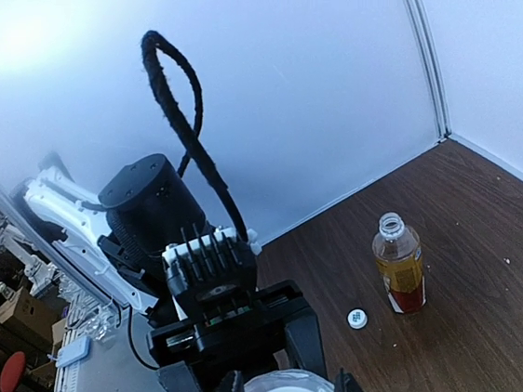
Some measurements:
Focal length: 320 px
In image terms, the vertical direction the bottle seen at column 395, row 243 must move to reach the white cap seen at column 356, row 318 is down.
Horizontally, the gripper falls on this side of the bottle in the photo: left
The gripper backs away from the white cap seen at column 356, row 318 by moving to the left.
